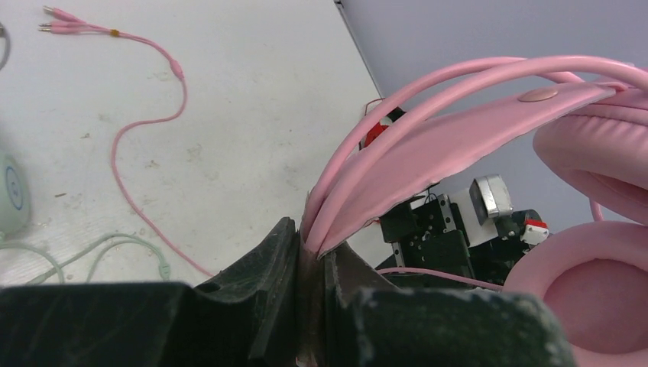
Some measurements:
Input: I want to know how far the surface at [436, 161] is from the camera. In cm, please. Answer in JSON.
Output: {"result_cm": 10.8}
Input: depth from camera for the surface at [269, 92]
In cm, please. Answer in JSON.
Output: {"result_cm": 67.9}
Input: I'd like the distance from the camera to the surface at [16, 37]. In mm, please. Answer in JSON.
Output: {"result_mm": 461}
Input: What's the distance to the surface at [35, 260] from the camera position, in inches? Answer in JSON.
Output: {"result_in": 16.2}
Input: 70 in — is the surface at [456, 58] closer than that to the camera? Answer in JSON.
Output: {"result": true}
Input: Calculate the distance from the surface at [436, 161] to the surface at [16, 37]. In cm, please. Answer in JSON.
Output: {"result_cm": 62.0}
